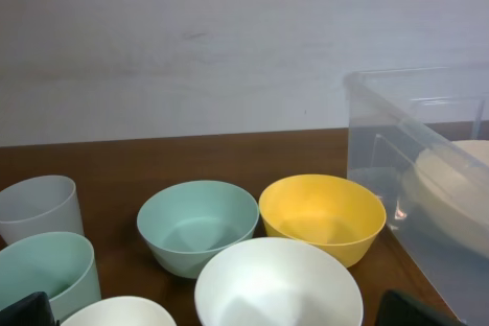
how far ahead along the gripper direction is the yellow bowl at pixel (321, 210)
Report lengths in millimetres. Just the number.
268

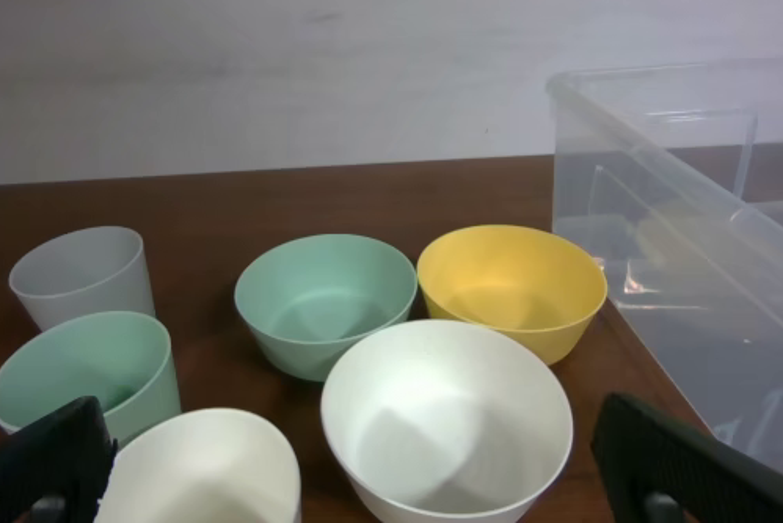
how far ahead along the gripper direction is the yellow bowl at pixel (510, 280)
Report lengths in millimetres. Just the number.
266

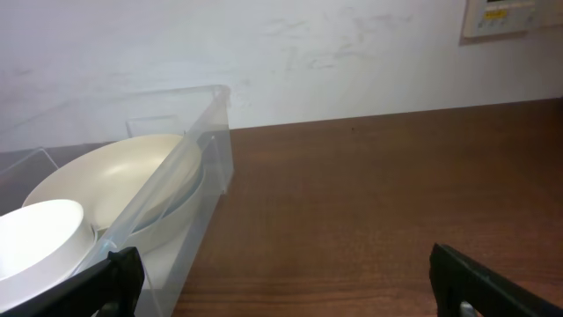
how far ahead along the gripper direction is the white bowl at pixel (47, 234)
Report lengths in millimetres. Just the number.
79

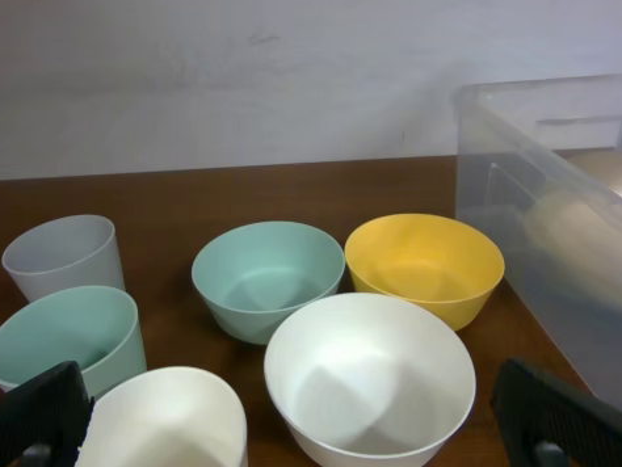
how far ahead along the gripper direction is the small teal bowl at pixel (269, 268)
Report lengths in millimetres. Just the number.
267

